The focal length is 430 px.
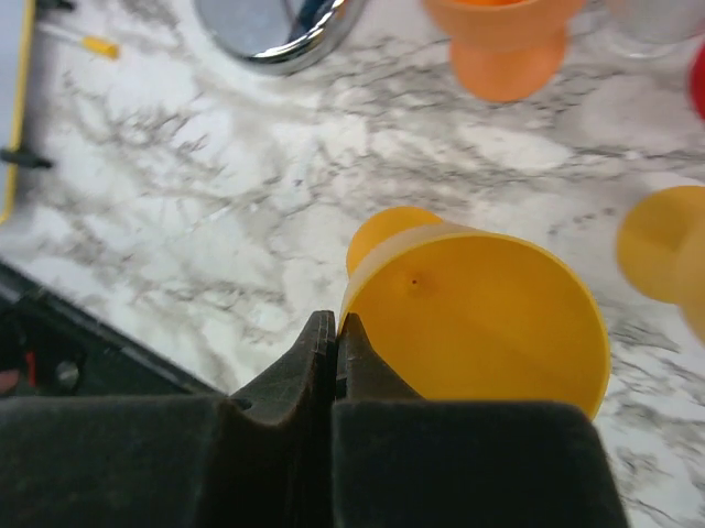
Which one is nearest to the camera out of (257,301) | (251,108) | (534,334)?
(534,334)

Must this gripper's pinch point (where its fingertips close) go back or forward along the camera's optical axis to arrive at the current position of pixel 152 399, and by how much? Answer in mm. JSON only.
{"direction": "back", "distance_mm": 116}

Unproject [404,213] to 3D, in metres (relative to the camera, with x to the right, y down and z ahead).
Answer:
(0.033, -0.036, 0.289)

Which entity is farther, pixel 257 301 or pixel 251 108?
pixel 257 301

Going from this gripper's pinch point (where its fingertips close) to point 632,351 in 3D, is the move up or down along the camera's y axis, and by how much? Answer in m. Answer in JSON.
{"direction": "down", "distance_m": 0.038}

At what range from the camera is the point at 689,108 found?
0.853ft

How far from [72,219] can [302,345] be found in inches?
17.10

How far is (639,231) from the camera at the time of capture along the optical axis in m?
0.277

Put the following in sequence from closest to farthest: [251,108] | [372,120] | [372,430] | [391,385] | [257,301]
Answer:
[372,430] < [391,385] < [372,120] < [251,108] < [257,301]

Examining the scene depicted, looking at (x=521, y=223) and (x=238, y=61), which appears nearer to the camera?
(x=521, y=223)

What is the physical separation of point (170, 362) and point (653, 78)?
0.453 meters

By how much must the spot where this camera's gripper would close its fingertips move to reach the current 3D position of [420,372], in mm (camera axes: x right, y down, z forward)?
(32, 24, 27)

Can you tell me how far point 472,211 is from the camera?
12.19 inches

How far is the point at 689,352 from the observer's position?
0.278m

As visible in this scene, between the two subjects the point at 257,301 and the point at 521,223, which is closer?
the point at 521,223

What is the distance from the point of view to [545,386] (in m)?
0.154

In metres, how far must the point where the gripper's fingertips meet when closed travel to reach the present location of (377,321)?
0.033

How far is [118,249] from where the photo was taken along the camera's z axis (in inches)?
16.61

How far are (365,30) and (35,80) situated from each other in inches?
13.53

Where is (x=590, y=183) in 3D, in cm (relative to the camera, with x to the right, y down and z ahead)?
(15.5, -5.6, 28.3)

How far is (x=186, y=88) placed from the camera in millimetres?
371

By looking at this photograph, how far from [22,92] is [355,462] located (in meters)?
0.518

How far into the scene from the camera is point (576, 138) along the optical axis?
28.2 cm

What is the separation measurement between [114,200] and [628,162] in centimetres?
43.3

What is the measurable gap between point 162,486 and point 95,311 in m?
0.491

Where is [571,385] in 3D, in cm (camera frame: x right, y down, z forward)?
(7.3, 4.0, 14.5)

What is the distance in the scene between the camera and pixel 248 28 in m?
0.323
